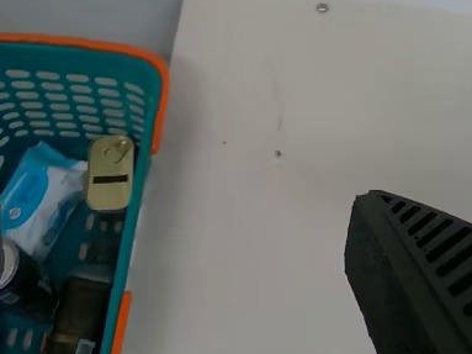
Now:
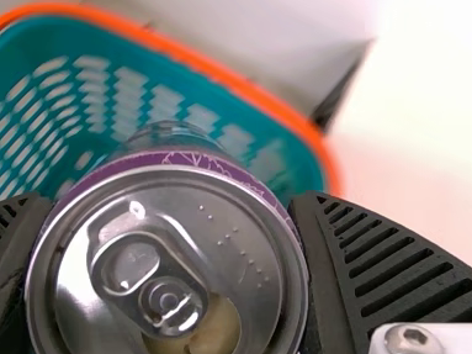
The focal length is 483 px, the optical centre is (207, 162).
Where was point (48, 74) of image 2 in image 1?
out of view
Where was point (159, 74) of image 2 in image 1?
[32, 61]
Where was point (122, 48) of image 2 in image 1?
out of view
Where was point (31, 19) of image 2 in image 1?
out of view
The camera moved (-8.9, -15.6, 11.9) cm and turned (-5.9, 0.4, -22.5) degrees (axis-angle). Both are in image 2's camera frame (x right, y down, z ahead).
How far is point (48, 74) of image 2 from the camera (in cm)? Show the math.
Match in image 1: out of view, so can't triangulate
Depth ≈ 39.1 cm
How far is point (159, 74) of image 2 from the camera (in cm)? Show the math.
Match in image 1: (32, 61)
Lens distortion: small
Corrected for the turn = (32, 61) rotated by (5.9, -0.4, 22.5) degrees = (86, -54)
Shift in y = -54 − 74 = -128 px
Pixels from centre = -54 − 162 = -216 px
Depth = (focal length × move down − pixels from centre × move ahead) ÷ shift = (483 × (-15.6) − (-216) × 11.9) ÷ (-128) = (-7534.8 − (-2570.4)) ÷ (-128) = -4964.4 ÷ (-128) = 38.8 cm
